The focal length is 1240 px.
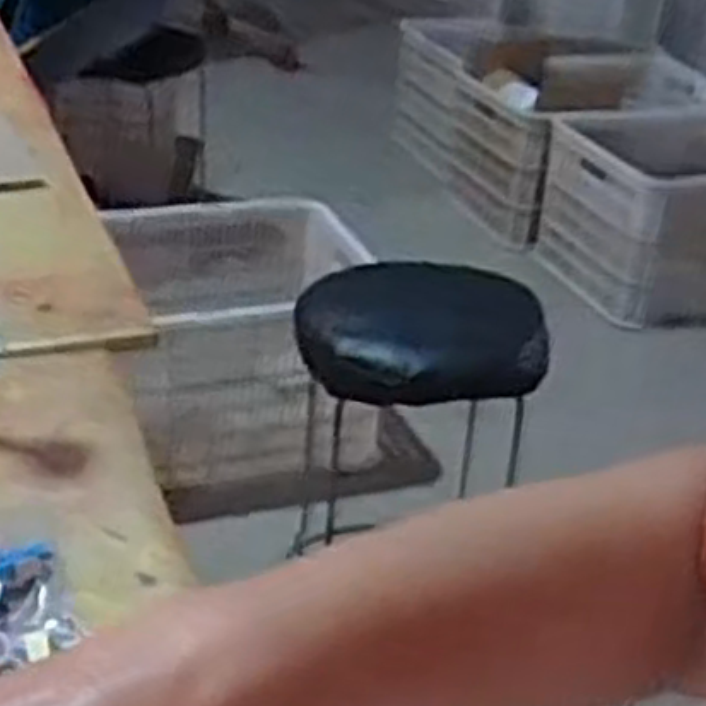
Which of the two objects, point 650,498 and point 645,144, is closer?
point 650,498

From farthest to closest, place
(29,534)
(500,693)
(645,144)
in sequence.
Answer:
(645,144) → (29,534) → (500,693)

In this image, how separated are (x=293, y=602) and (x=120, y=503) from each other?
13.63 inches

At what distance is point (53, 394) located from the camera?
2.551 ft

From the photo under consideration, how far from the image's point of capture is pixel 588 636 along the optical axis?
0.390 m

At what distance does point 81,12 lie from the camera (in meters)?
2.318

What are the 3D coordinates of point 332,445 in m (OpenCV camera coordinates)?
(-0.034, 0.151, 2.009)

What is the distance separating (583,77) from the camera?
2.554m

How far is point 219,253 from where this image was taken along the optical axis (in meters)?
2.100

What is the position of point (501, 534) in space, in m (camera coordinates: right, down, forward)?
(0.047, 0.058, 0.396)

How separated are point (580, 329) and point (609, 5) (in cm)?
69.9

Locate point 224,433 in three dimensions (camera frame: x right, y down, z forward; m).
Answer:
(-0.203, 0.128, 1.952)

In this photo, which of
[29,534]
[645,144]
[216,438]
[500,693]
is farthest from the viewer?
[645,144]

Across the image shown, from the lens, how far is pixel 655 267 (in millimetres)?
2156

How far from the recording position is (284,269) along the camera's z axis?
2124 millimetres

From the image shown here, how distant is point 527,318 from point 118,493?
83.8 centimetres

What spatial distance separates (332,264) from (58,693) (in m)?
1.850

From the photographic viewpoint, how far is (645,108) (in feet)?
8.001

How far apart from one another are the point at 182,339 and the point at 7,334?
1.033 m

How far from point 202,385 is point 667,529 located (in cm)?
155.2

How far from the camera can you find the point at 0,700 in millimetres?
306

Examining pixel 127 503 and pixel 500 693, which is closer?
pixel 500 693
